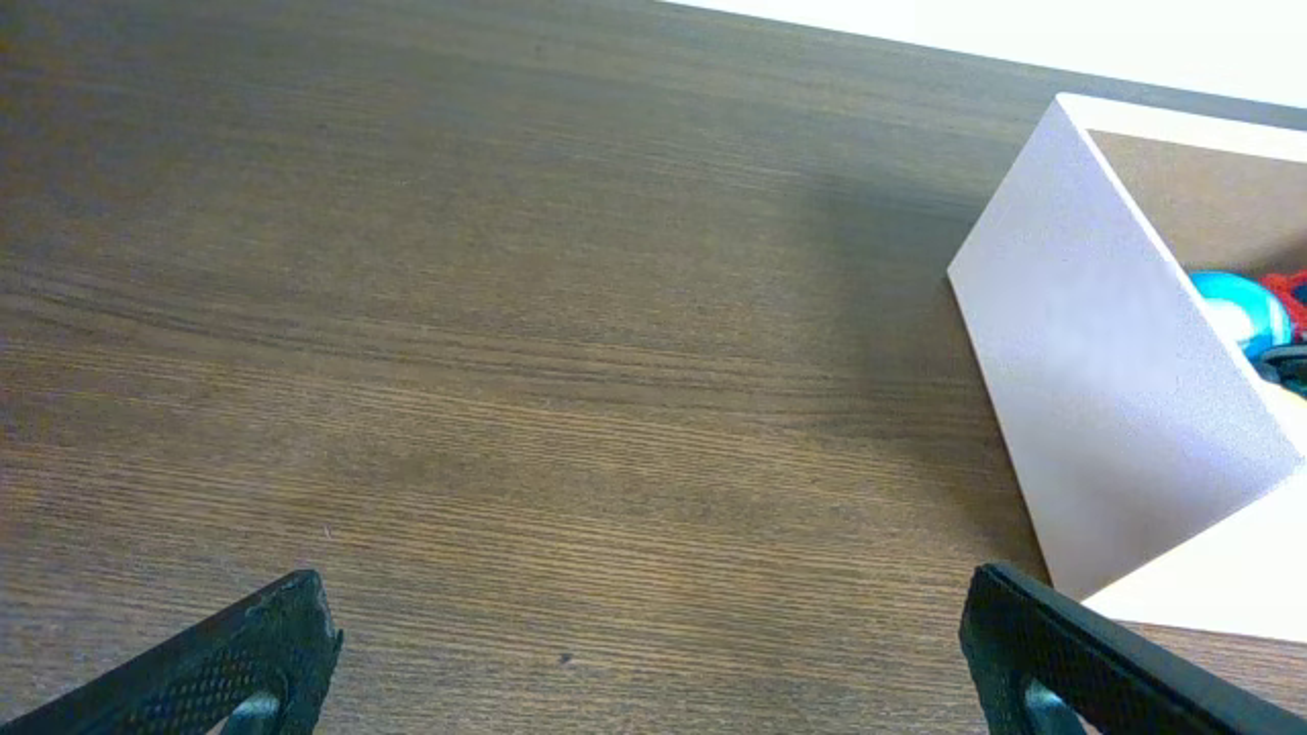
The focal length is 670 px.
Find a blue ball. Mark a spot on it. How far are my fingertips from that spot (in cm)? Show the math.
Where the fingertips would meet: pixel (649, 603), depth ≈ 9.5 cm
Blue ball: pixel (1246, 309), depth ≈ 27.3 cm
Ahead = object depth - fingertip depth = 27.3 - 9.5 = 17.8 cm
Right of the fingertips ≈ 24.7 cm
Down from the fingertips ≈ -5.8 cm
Distance = sqrt(ahead^2 + right^2 + down^2) = sqrt(17.8^2 + 24.7^2 + (-5.8)^2) = 31.0 cm
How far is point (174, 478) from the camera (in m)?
0.228
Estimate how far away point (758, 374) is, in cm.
29.5
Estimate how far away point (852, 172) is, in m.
0.415
